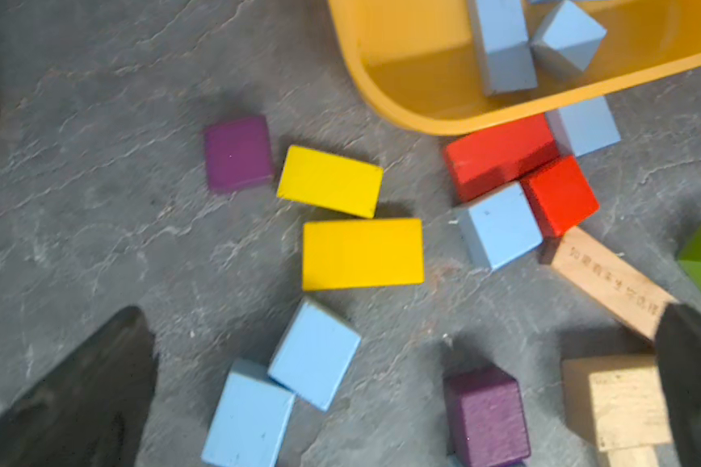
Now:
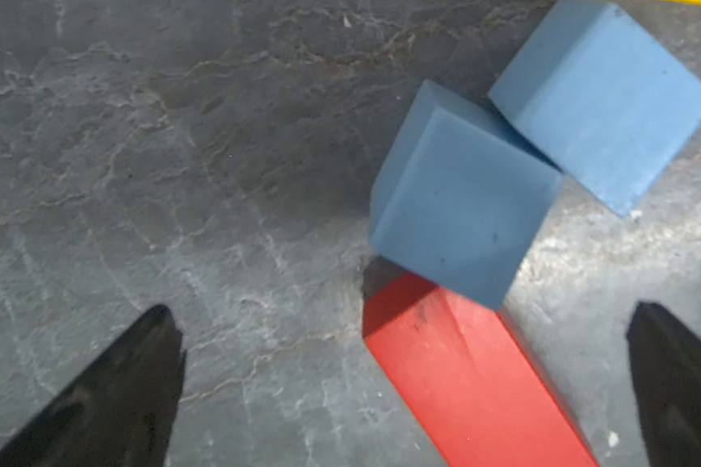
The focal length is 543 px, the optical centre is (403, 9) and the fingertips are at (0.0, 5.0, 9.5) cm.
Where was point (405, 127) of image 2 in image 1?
[224, 389]
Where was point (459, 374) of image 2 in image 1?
out of view
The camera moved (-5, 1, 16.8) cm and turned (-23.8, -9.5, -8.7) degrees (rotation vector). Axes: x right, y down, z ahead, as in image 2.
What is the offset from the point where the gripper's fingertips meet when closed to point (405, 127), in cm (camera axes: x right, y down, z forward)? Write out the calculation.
In image 1: (224, 389)
Lens distortion: small
With the camera's turn undone = (224, 389) rotated by (23.8, 9.5, 8.7) degrees = (311, 91)
Parallax in x = 311 - 405 = -94 px
Pixels from centre = 311 - 403 = -92 px
Depth = (focal length * move right - pixels from centre * move ahead) / parallax = (543 * (-5) - (-92) * 16.8) / (-94) = (-2715 - (-1545.6)) / (-94) = -1169.4 / (-94) = 12.4 cm
Right of the camera ≈ 0.0 cm
Down from the camera ≈ 2.5 cm
Offset = (right, down, depth) - fingertips = (0.0, 2.5, 12.4) - (0.0, 5.0, 9.5) = (0.0, -2.5, 2.9) cm
Between the fingers? no
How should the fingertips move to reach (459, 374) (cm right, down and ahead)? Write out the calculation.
In image 1: out of view, so can't triangulate
Depth ≈ 12.4 cm
Right of the camera ≈ 1.3 cm
Down from the camera ≈ 7.8 cm
Offset = (right, down, depth) - fingertips = (1.3, 7.8, 12.4) - (0.0, 5.0, 9.5) = (1.3, 2.8, 2.9) cm
Between the fingers? no
